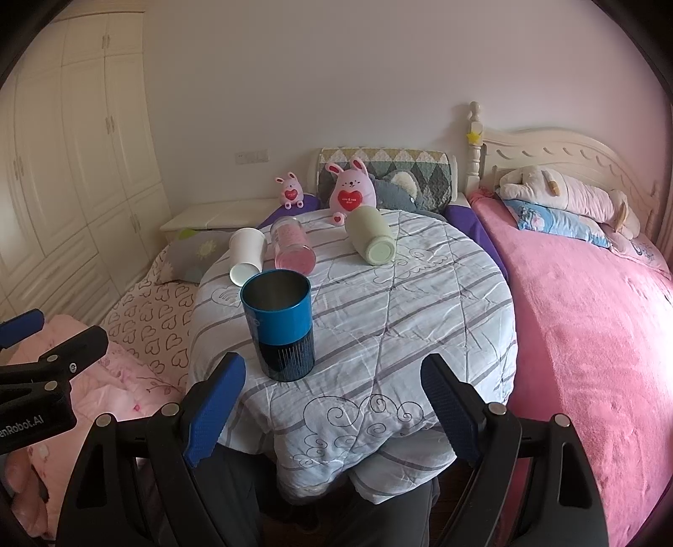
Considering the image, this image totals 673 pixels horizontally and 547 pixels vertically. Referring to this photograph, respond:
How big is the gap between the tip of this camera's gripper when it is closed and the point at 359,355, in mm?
175

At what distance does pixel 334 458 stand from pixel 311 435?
60 millimetres

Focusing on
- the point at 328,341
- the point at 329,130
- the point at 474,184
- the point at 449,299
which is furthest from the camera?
the point at 329,130

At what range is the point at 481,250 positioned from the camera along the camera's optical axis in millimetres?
480

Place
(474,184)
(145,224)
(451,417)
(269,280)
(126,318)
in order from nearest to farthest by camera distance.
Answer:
1. (451,417)
2. (269,280)
3. (126,318)
4. (474,184)
5. (145,224)

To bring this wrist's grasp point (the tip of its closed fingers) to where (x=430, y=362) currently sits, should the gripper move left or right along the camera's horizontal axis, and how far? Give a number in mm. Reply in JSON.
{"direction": "right", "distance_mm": 42}

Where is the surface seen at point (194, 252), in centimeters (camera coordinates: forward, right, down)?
(123.2, -72.2, -18.9)

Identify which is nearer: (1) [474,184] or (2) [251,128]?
(1) [474,184]

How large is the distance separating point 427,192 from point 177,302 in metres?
1.324

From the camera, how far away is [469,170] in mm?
1140

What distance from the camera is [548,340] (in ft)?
1.464

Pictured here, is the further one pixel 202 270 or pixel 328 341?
pixel 202 270

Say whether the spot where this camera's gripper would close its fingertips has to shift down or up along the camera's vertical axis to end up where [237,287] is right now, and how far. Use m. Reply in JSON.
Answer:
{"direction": "up", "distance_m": 0.038}

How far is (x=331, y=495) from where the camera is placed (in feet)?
1.263

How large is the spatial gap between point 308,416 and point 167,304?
1.167m

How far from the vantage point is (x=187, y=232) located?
1.376 metres

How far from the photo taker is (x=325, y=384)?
272 mm

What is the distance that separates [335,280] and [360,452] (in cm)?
26.6

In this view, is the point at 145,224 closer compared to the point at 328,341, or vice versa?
the point at 328,341

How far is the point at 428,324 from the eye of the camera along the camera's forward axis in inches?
12.71

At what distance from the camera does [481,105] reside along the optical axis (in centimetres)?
93.3

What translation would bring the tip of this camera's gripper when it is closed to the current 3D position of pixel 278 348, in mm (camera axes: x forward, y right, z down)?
(111, -51, 21)

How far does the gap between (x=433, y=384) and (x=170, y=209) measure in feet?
8.016

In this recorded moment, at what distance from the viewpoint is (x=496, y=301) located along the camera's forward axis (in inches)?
13.68

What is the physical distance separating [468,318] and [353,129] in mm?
1296

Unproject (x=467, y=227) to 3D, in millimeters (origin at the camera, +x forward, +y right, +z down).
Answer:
(883, 525, -235)

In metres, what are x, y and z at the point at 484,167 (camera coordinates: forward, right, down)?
(1.111, 0.827, -0.650)
